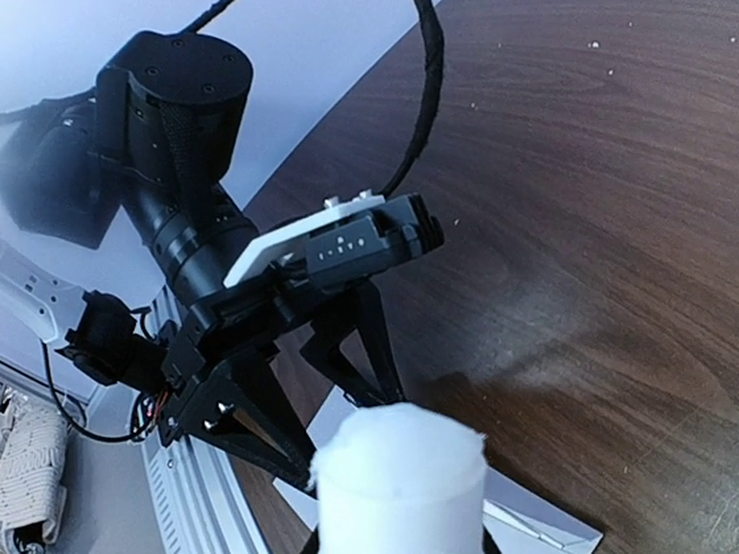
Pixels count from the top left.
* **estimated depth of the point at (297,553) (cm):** 27.6
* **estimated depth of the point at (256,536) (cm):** 30.6
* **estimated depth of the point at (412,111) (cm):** 48.6
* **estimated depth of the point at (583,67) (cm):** 35.4
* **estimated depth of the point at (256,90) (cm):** 62.1
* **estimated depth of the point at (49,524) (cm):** 49.8
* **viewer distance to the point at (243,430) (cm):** 19.8
